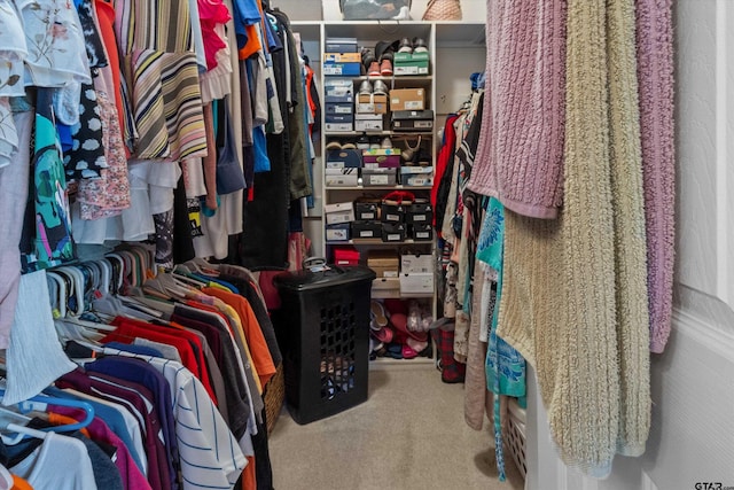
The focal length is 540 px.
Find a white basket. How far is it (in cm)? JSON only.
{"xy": [515, 434], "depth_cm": 181.2}
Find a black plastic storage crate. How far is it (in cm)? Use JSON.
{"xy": [323, 339], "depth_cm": 219.4}
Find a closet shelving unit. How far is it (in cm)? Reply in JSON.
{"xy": [439, 96], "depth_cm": 294.9}
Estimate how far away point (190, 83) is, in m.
1.109
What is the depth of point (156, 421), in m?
1.054
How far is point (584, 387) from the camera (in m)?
0.705
